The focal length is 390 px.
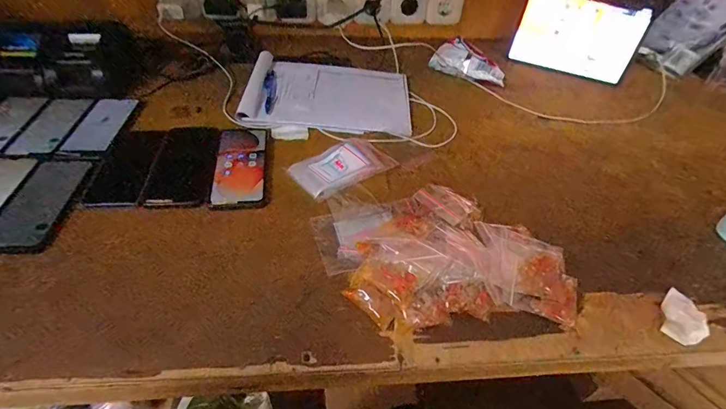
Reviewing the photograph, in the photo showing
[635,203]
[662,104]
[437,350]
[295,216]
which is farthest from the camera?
[662,104]

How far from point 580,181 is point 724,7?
581 mm

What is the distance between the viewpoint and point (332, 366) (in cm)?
40.3

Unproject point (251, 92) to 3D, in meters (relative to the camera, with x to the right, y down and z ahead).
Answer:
(-0.205, -0.206, 0.712)

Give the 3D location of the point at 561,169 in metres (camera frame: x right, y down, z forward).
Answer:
(0.334, -0.059, 0.650)

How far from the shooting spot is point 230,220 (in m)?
0.529

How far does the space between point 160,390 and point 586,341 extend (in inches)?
18.22

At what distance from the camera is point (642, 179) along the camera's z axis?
2.112 feet

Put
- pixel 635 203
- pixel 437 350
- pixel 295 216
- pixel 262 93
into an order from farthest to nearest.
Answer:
pixel 262 93, pixel 635 203, pixel 295 216, pixel 437 350

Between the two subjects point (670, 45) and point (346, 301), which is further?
point (670, 45)

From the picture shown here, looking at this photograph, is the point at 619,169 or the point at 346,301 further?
the point at 619,169

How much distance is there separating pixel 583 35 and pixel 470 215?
0.604 metres

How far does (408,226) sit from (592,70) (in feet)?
2.182

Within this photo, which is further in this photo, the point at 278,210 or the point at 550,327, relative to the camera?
the point at 278,210

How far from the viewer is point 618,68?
843 mm

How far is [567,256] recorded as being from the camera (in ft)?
1.761

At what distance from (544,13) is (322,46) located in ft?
1.641

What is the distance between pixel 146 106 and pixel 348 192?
0.400 metres

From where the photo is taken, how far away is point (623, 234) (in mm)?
568

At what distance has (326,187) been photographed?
21.93 inches

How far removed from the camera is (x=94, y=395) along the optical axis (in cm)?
38.9

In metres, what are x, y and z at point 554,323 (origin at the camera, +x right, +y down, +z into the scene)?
(0.221, 0.138, 0.447)

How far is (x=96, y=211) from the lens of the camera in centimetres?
48.9
